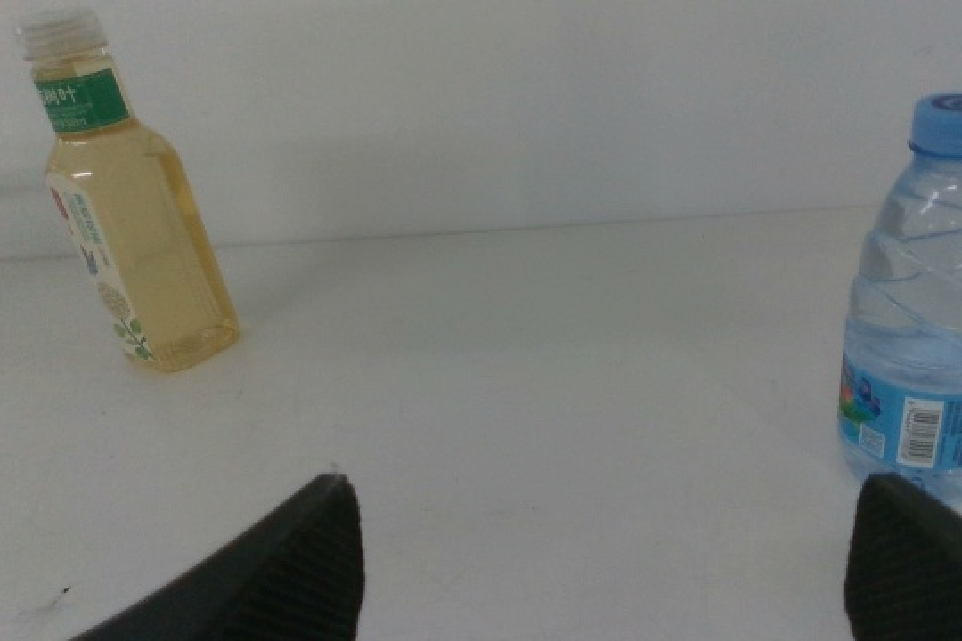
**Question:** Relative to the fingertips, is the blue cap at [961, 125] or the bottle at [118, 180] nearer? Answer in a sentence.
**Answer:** It's the blue cap that's closer.

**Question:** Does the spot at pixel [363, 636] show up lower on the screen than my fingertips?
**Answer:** Yes.

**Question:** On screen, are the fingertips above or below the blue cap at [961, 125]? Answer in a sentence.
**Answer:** In the frame, the fingertips are below the blue cap at [961, 125].

